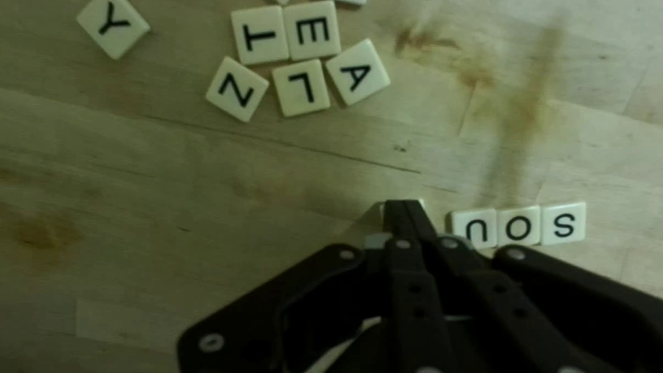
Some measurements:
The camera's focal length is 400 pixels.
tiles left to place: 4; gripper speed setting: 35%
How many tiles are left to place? There are 4 tiles left to place.
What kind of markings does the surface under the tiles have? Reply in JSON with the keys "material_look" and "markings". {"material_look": "wood", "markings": ["grain lines", "brown stains"]}
How far from the camera would you say the spot at pixel (618, 138) is in inches? 6.5 inches
Can you tell how far the spot at pixel (267, 114) is from the camera in inches? 6.3 inches
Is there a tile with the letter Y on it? Yes, there is a tile marked with a Y.
What distance separates the N-or-Z tile at (236, 90) from the camera in inches? 6.0 inches
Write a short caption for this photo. A black robot gripper reaches down among letter tiles on a worn wooden surface.
